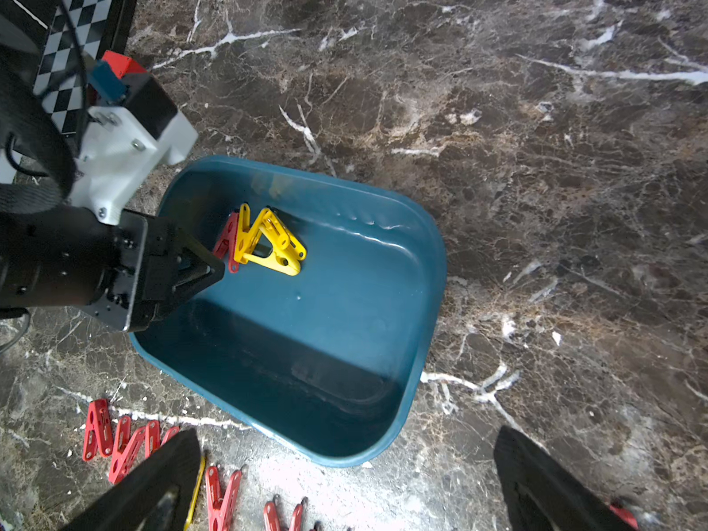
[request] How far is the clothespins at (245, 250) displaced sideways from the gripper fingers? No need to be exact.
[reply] 10 centimetres to the left
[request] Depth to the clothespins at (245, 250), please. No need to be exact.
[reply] 28 centimetres
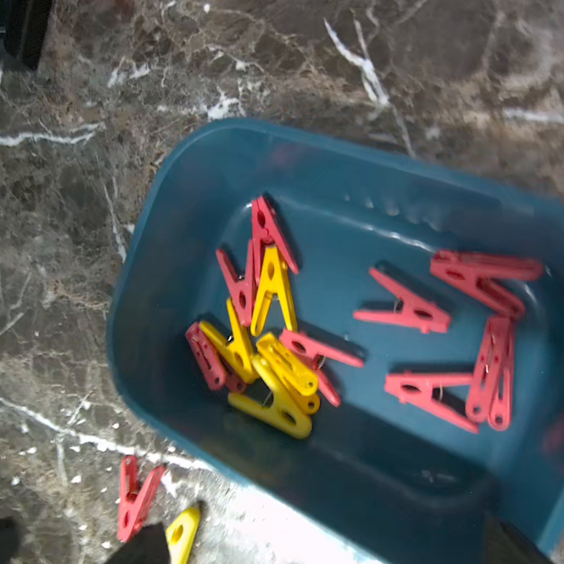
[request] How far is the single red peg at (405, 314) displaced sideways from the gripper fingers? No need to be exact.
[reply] 5 centimetres to the right
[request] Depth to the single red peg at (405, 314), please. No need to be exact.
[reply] 22 centimetres
